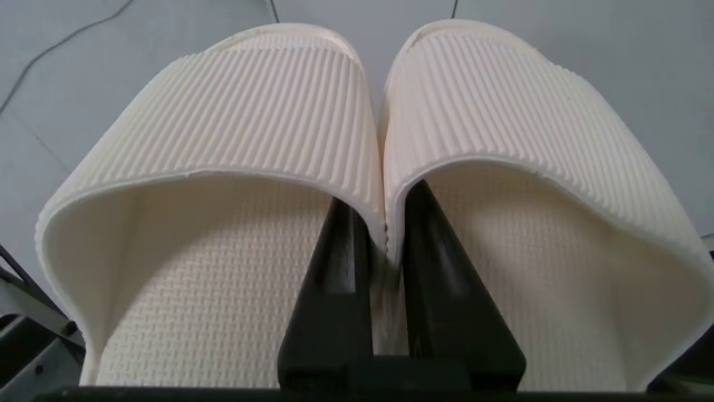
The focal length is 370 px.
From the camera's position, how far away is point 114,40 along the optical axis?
3.299 ft

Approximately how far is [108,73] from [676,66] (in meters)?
1.181

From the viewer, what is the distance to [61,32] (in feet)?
3.407

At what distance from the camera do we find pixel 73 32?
1033mm

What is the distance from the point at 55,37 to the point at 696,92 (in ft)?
4.702

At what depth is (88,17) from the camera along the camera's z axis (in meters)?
1.046

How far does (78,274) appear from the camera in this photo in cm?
11.3

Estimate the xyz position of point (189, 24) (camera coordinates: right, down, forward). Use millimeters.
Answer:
(-451, -487, 996)

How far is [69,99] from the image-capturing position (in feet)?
3.139

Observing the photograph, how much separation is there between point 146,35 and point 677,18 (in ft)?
3.728

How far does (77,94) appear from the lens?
0.959m

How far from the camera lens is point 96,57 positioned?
99.3cm

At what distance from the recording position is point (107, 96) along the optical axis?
943 millimetres

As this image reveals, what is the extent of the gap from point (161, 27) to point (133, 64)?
13.3 cm

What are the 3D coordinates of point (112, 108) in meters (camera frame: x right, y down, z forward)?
(-0.618, -0.236, 0.929)

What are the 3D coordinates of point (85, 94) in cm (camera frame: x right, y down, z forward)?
(-70.7, -28.1, 95.5)
